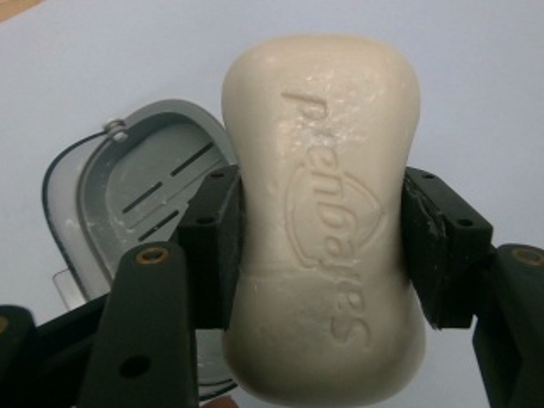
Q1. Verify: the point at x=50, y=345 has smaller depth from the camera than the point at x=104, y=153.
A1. Yes

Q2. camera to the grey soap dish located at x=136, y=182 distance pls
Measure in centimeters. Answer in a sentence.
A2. The grey soap dish located at x=136, y=182 sits 18.1 centimeters from the camera.

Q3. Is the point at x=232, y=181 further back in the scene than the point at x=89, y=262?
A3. No

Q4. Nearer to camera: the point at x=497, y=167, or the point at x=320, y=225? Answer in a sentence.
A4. Looking at the point at x=497, y=167 and the point at x=320, y=225, what sits nearer the lens is the point at x=320, y=225.

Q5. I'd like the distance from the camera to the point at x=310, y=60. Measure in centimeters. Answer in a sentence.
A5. The distance from the camera to the point at x=310, y=60 is 8.6 centimeters.

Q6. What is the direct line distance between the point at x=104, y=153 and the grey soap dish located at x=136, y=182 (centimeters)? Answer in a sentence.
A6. Between the point at x=104, y=153 and the grey soap dish located at x=136, y=182, the distance is 1.9 centimeters.

